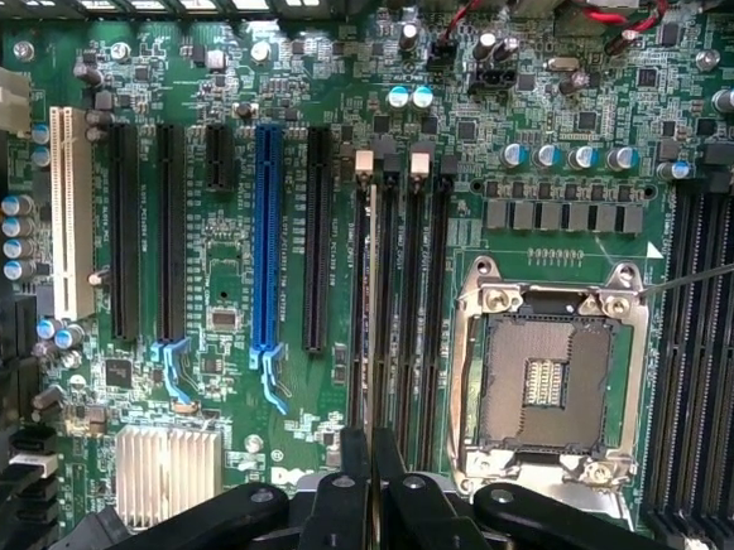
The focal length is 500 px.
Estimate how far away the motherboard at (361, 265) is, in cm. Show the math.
Real span ≈ 28.3 cm
Endpoints: (7, 267), (713, 264)
Span in pixels = √((713 − 7)² + (267 − 264)²) = 706 px
Distance from the camera = focal length × real span / span in pixels = 500 × 28.3 / 706 = 20.0 cm
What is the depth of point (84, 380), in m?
0.221
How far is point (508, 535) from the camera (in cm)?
9.5
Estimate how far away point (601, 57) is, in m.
0.189
